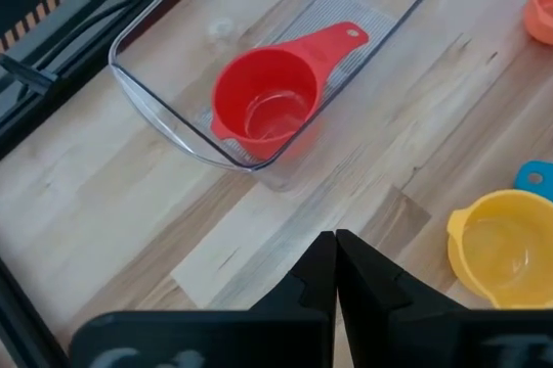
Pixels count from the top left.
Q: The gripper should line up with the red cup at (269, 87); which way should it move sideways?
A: left
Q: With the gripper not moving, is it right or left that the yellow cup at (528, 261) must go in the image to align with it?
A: left
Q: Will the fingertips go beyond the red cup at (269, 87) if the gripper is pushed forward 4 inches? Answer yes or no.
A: No
